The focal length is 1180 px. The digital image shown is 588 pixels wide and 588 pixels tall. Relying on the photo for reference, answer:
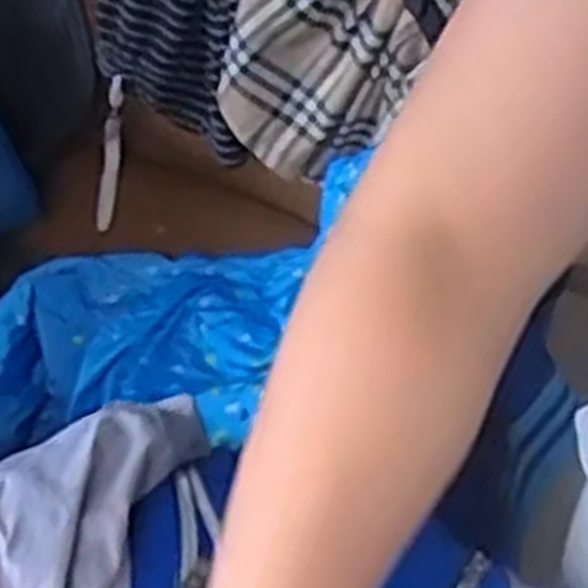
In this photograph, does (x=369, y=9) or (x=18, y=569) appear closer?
(x=18, y=569)

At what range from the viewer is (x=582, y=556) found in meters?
0.638

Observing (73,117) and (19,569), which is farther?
(73,117)

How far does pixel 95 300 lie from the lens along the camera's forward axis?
101.1cm

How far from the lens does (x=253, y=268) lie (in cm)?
104.9

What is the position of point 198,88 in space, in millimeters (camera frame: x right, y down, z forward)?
(-83, -179, 1013)

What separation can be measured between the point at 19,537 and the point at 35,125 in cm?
64.0

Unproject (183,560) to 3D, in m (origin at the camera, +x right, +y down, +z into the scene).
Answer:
(-0.052, 0.125, 0.560)

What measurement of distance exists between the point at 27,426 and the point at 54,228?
0.237m

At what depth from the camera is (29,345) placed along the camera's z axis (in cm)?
94.4

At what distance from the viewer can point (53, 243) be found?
1.100m

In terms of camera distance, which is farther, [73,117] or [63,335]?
[73,117]

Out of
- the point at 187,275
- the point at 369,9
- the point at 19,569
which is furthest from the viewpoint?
the point at 187,275

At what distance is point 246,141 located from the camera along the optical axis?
0.989 meters

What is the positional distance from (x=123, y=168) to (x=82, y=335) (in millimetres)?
201

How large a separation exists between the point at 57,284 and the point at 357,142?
0.924 feet

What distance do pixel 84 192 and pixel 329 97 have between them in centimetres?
28.6

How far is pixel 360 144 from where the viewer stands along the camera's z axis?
972mm

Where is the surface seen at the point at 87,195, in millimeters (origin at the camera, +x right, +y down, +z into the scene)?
(-198, -94, 1117)

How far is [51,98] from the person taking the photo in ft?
3.564

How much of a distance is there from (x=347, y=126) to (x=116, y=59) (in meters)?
0.215

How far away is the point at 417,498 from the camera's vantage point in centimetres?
42.0

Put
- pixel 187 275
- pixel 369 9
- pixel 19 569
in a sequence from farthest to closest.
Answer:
pixel 187 275 → pixel 369 9 → pixel 19 569
